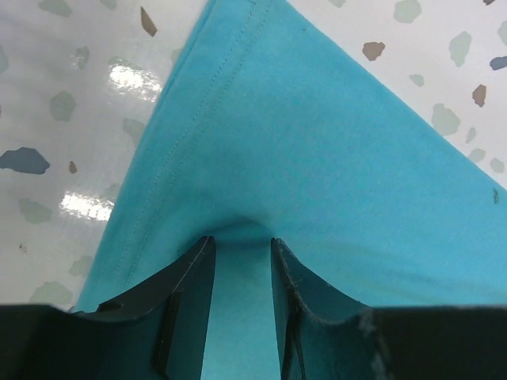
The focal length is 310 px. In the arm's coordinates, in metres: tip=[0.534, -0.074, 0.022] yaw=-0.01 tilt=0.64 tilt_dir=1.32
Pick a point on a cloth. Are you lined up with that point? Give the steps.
Cloth: pixel (272, 138)
Where the gripper would land, going straight down: (239, 238)
Offset right in the picture ≈ 0.016 m
Offset up in the picture ≈ 0.049 m
Picture right, in the arm's axes = (cos(yaw), sin(yaw)) = (cos(-0.01), sin(-0.01)) = (1.000, -0.010)
Picture up, in the arm's axes = (-sin(yaw), cos(yaw)) = (0.010, 1.000)
Move = offset right × picture right + offset up × picture up = 0.016 × (1.000, -0.010) + 0.049 × (0.010, 1.000) = (0.016, 0.049) m
New position = tip + move = (0.534, -0.074) + (0.016, 0.049) = (0.550, -0.025) m
Length of the move = √(0.016² + 0.049²) = 0.052 m
Lined up (within 0.02 m)? 0.052 ≥ 0.02, so no
